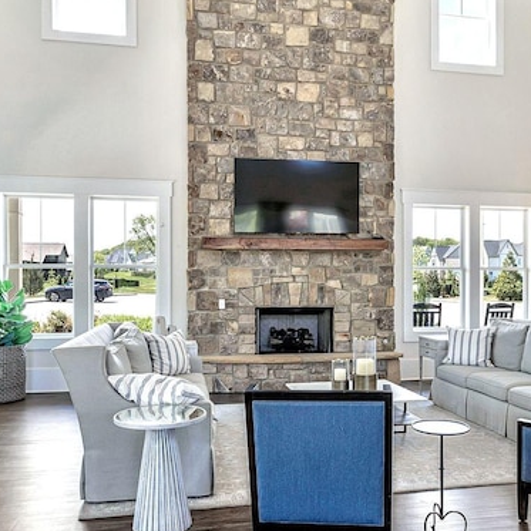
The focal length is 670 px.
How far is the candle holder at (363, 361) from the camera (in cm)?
448.4
